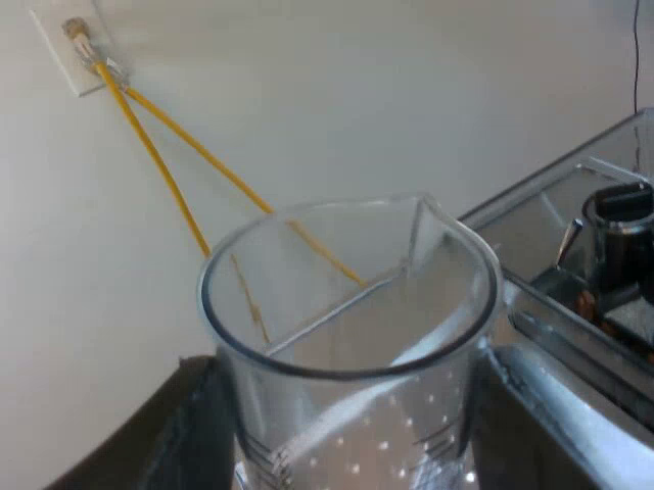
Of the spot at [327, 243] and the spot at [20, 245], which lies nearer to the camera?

The spot at [327, 243].

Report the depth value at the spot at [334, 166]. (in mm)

1049 mm.

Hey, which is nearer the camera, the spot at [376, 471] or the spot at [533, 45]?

The spot at [376, 471].

